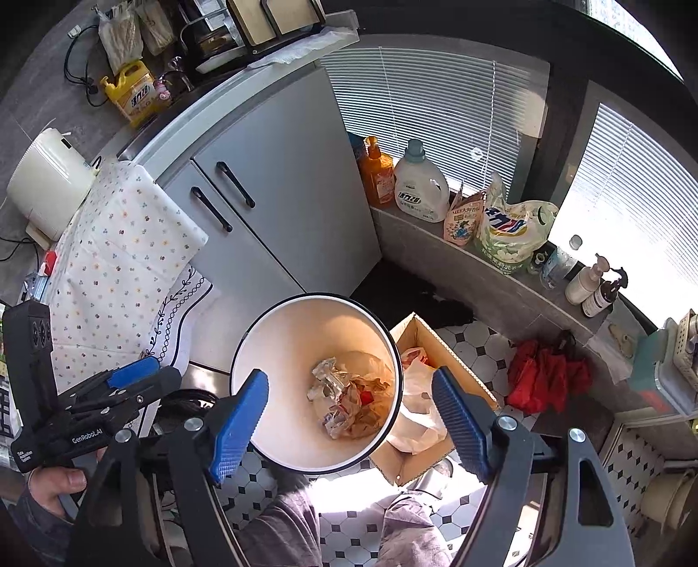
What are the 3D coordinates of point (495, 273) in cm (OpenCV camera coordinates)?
(40.4, -7.0, 65.9)

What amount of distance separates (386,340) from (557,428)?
0.922 meters

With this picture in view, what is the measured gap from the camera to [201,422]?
0.071 meters

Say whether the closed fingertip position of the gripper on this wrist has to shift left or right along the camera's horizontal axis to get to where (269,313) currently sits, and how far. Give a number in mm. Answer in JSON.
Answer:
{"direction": "left", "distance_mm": 116}

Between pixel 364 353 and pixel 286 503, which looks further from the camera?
pixel 286 503

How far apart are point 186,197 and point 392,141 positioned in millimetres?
584

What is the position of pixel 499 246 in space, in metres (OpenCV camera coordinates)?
(0.363, -0.126, 0.564)

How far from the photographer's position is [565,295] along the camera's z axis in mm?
560

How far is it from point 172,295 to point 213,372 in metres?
0.304

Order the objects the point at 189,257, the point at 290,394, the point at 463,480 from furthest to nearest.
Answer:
the point at 463,480
the point at 290,394
the point at 189,257

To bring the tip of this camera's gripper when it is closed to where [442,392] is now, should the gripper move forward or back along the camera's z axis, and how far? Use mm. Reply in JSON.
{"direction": "back", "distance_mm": 29}

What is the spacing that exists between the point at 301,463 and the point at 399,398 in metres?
0.157

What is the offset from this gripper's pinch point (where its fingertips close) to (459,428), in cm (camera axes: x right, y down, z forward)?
(3.8, 0.9, -4.9)

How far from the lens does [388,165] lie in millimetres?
685

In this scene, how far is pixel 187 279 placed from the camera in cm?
42.6

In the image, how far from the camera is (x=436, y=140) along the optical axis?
58.5 centimetres

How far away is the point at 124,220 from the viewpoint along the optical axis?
27.3cm

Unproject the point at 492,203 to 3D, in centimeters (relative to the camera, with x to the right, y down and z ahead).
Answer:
(33.1, -22.0, 52.5)

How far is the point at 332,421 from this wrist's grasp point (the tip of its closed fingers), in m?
0.411

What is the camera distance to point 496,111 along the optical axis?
39.8 cm

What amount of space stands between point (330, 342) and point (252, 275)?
247 mm

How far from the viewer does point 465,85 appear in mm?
389

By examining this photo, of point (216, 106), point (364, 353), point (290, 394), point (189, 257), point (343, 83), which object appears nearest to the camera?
point (216, 106)

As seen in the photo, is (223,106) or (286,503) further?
(286,503)

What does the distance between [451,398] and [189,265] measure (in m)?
0.475

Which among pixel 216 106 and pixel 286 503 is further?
pixel 286 503

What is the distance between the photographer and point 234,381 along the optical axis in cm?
35.0
